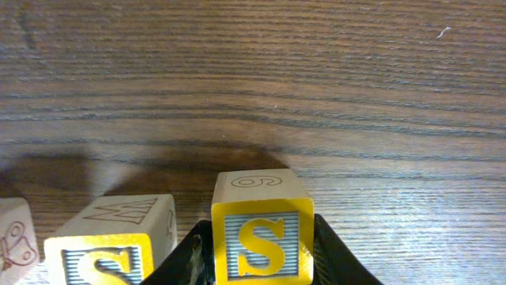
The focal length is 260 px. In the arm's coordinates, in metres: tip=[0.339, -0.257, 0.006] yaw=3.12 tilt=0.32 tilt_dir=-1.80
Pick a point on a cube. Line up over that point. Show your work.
Cube: pixel (18, 241)
Going straight down, the gripper lands at: (250, 234)
Gap right in the image ≈ -0.087 m
Gap up in the image ≈ -0.005 m
Image right, in the arm's axes = (cos(yaw), sin(yaw)) = (cos(3.12), sin(3.12)) = (-1.000, 0.022)
Image up, in the arm's axes = (-sin(yaw), cos(yaw)) = (-0.022, -1.000)
Move = gap right * image right + gap up * image up = -0.087 * (-1.000, 0.022) + (-0.005) * (-0.022, -1.000) = (0.087, 0.003) m
New position = tip + move = (0.339, -0.257) + (0.087, 0.003) = (0.426, -0.254) m
Length of the move = sqrt(0.087^2 + 0.003^2) = 0.087 m
Already lined up (within 0.02 m)? 0.087 >= 0.02, so no
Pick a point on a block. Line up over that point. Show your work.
Block: pixel (262, 212)
Going straight down, the gripper lands at: (250, 234)
Gap right in the image ≈ 0.002 m
Gap up in the image ≈ 0.015 m
Image right, in the arm's axes = (cos(yaw), sin(yaw)) = (cos(3.12), sin(3.12)) = (-1.000, 0.022)
Image up, in the arm's axes = (-sin(yaw), cos(yaw)) = (-0.022, -1.000)
Move = gap right * image right + gap up * image up = 0.002 * (-1.000, 0.022) + 0.015 * (-0.022, -1.000) = (-0.002, -0.015) m
New position = tip + move = (0.339, -0.257) + (-0.002, -0.015) = (0.337, -0.272) m
Length of the move = sqrt((-0.002)^2 + (-0.015)^2) = 0.015 m
Already lined up (within 0.02 m)? 0.015 < 0.02, so yes
